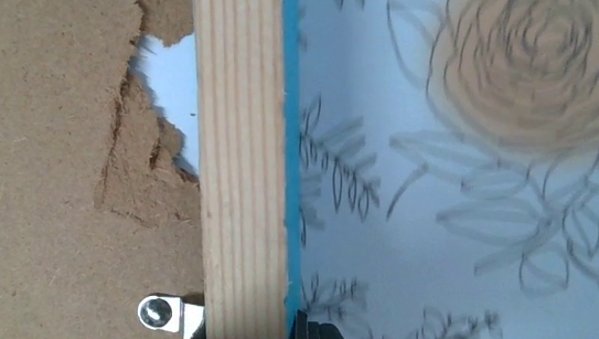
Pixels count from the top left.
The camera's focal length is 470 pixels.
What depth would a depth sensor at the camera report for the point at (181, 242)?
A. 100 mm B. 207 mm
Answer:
A.
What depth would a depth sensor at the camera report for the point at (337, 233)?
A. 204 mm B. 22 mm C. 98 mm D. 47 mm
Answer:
C.
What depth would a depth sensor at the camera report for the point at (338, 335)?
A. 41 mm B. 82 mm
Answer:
B.
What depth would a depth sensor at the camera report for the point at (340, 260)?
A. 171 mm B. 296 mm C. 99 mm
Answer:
C.
